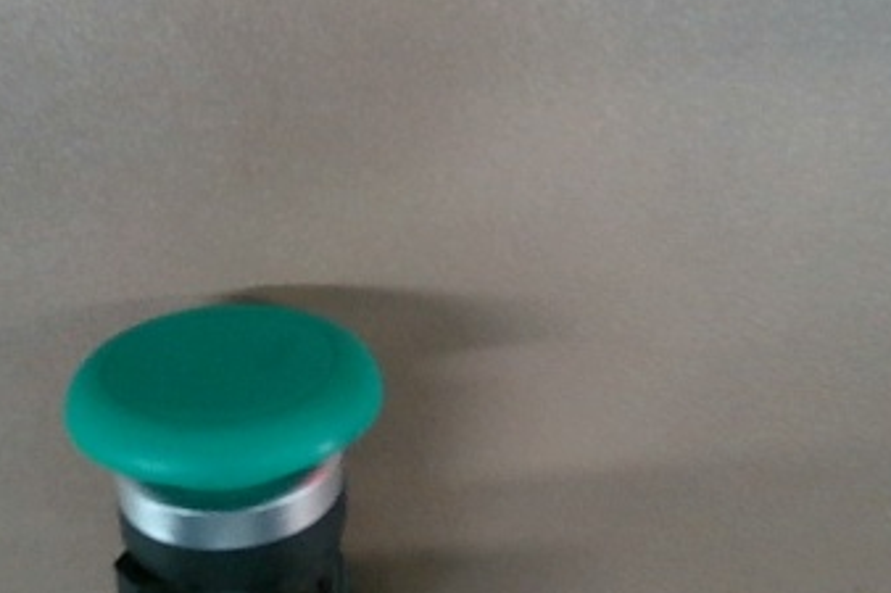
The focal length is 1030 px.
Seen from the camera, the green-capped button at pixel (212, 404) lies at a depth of 13 centimetres.
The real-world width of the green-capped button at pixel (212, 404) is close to 4 centimetres.
